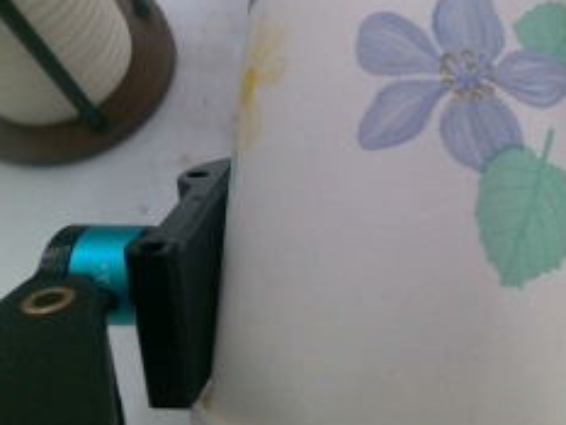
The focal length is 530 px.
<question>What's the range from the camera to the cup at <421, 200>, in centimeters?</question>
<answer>It's about 6.3 cm away.</answer>
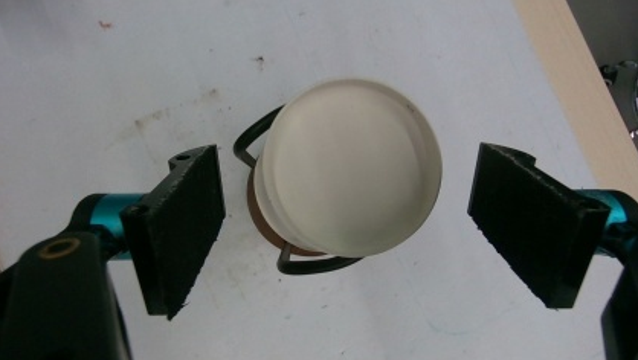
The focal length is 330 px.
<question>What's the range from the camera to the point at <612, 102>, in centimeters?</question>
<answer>It's about 34.2 cm away.</answer>
